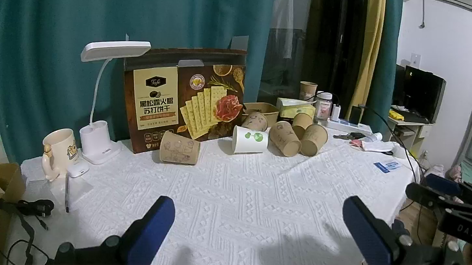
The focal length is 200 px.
Is the brown cup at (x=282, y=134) over 1.2 in wide? yes
To place the white desk lamp at the jar, would a person move it down or up in the picture? up
With the cracker box at (x=188, y=93) as the goal, is the required motion of the jar to the left or to the right in the image? left
With the jar as the goal, is the required motion of the white desk lamp to the left or to the right in the image? right
From the camera's view, to reach the white desk lamp, which way must the brown cup travel horizontally? left
The brown cup is fixed in place. Closer to the camera or farther from it: which way does the jar have to go to reach it? closer
To get the jar over to the white desk lamp, would it have to move closer to the camera or farther from the camera? closer
